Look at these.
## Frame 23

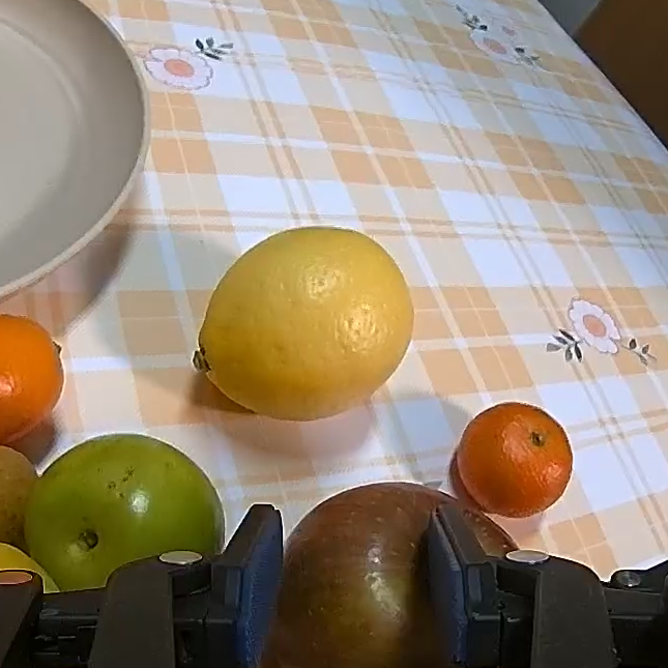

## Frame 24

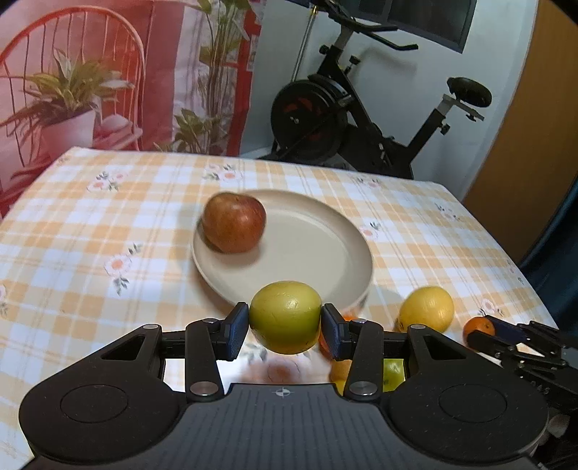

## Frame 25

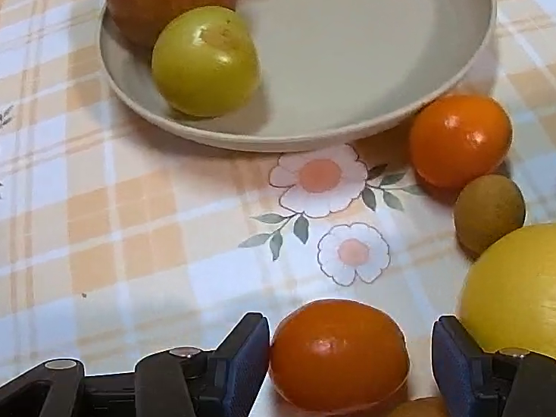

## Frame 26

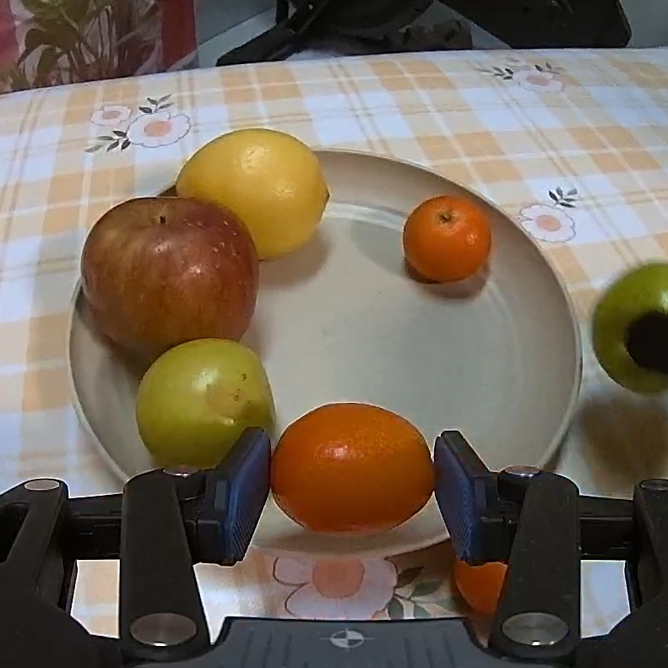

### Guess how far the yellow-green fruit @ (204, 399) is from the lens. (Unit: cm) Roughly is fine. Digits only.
19

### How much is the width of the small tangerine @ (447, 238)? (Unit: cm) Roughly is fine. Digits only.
4

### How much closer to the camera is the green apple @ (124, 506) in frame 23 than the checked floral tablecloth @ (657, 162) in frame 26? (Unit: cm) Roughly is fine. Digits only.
21

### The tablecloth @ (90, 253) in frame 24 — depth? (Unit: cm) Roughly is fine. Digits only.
25

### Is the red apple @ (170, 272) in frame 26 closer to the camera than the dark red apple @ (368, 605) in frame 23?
Nope.

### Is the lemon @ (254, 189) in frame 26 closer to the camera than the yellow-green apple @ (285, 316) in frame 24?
Nope.

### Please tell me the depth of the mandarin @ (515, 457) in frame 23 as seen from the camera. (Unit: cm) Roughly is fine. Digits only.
24

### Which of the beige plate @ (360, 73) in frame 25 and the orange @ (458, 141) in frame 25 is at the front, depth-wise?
orange

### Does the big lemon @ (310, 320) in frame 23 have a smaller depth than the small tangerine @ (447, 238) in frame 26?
Yep.

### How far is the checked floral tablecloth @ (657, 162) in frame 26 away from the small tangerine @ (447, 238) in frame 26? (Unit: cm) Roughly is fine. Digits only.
20

